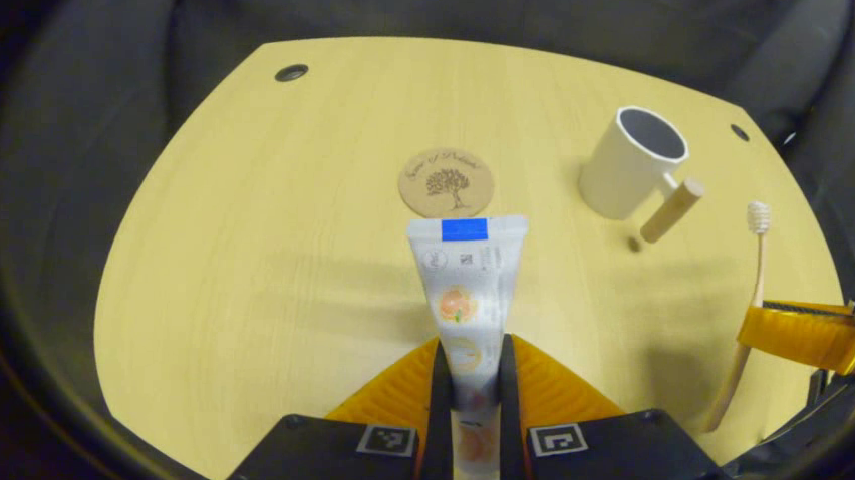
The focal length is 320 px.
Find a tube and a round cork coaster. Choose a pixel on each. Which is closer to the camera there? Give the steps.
Tube: pixel (463, 249), depth ≈ 9.4 cm
Round cork coaster: pixel (446, 178), depth ≈ 36.7 cm
Comparison: 9.4 < 36.7
Closer to the camera: tube
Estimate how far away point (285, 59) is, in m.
0.520
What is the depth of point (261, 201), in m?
0.309
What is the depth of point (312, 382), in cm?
20.6
